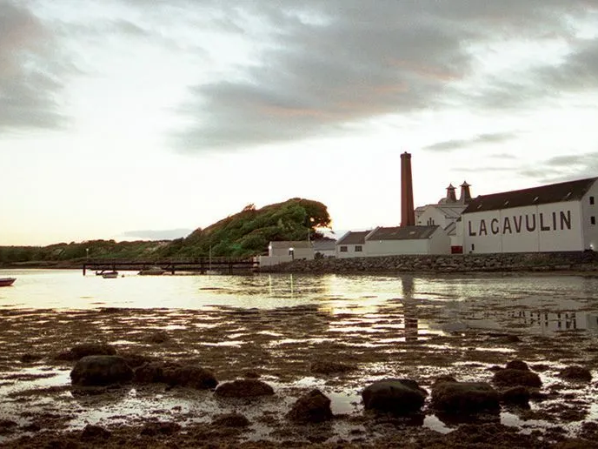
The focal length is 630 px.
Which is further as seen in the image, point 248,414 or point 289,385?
point 289,385

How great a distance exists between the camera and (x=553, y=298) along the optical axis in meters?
39.4

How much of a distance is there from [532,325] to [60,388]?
1853 cm

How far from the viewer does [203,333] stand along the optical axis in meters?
24.8

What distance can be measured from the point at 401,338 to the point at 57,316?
66.7 ft

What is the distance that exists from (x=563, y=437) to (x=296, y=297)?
130 ft

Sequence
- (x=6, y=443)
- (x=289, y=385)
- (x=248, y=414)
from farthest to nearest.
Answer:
(x=289, y=385) → (x=248, y=414) → (x=6, y=443)

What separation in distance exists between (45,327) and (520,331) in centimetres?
1991

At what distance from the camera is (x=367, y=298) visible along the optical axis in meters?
45.7

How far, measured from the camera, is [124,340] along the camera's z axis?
23114 millimetres

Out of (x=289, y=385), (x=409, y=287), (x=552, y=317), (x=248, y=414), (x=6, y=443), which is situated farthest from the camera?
(x=409, y=287)

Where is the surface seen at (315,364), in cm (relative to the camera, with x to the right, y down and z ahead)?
(41, 363, 1648)

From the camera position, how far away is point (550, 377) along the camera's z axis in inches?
585

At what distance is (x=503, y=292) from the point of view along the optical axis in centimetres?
4694

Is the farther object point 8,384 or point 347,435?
point 8,384

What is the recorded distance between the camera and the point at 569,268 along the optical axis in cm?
7756

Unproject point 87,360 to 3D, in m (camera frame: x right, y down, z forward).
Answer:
(-5.18, 3.33, 15.21)

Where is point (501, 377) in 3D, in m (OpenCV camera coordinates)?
(4.44, 3.34, 14.11)

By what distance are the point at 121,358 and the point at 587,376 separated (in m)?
11.0

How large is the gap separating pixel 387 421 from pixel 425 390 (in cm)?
248

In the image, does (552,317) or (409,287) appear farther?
(409,287)

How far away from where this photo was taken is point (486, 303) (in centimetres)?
3766

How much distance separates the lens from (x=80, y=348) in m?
18.4
